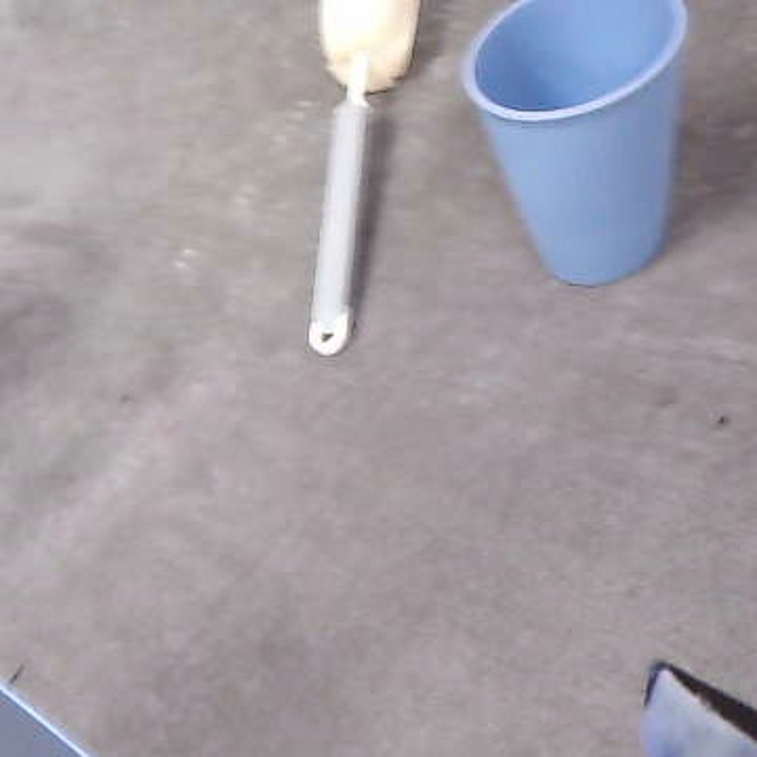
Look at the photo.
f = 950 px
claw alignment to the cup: right 11.0 cm, then up 9.2 cm
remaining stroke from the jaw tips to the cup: 33.7 cm
